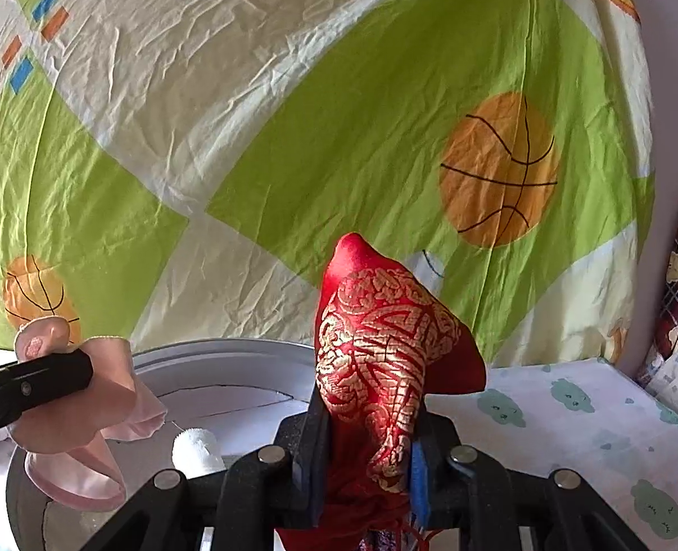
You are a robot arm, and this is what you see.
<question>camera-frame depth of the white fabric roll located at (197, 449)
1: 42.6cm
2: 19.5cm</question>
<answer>2: 19.5cm</answer>
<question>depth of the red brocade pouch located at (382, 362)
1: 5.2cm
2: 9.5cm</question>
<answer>2: 9.5cm</answer>
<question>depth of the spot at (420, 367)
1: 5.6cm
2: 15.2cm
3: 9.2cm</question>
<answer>3: 9.2cm</answer>
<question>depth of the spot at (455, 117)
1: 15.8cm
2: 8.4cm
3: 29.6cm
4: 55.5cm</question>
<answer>3: 29.6cm</answer>
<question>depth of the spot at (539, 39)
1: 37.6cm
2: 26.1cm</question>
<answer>2: 26.1cm</answer>
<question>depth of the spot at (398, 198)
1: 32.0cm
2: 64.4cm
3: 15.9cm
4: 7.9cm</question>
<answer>1: 32.0cm</answer>
